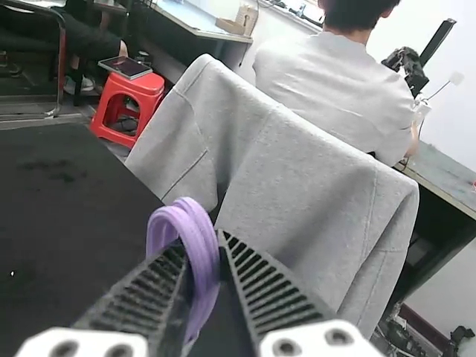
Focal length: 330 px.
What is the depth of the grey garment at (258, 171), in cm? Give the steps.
Physical size ≈ 53.7 cm
Endpoints: (160, 106), (401, 266)
Size in the image = sqrt((401 - 160)^2 + (266 - 106)^2) = 289 px
Distance from the camera = focal length * physical size / size in the image = 330 * 53.7 / 289 = 61.3 cm
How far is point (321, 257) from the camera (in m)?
0.59
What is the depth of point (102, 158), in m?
0.61
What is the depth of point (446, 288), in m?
1.64
